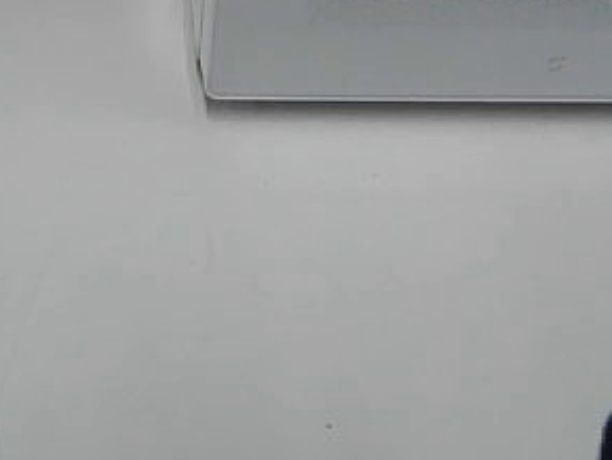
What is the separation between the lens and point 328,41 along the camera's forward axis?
0.526 m

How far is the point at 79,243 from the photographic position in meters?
0.483

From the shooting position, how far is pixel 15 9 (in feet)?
1.991

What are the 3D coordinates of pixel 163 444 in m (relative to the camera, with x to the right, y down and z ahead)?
(-0.057, 0.086, 0.413)

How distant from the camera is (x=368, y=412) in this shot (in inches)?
17.25

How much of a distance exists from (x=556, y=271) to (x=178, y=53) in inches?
9.44

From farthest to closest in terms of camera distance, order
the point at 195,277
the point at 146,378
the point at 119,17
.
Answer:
the point at 119,17 → the point at 195,277 → the point at 146,378

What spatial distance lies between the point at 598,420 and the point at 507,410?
0.122ft

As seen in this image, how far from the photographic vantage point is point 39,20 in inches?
23.67

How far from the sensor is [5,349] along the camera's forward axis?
43.5 cm

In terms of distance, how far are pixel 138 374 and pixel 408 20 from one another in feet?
0.731

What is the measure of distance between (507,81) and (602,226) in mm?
90

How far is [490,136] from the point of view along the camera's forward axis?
571mm

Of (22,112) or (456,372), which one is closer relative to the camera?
(456,372)

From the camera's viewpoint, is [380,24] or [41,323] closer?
[41,323]

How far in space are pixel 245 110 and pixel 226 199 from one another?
6.8 centimetres

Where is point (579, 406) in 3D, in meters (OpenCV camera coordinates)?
(0.114, 0.075, 0.454)

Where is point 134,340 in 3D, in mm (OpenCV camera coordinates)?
(-75, 48, 448)

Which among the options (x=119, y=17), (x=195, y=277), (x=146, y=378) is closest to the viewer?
(x=146, y=378)

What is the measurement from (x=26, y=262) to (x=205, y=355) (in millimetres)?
97

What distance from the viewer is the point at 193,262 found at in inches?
19.05

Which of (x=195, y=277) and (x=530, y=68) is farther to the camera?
(x=530, y=68)

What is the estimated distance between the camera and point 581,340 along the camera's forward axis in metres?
0.479
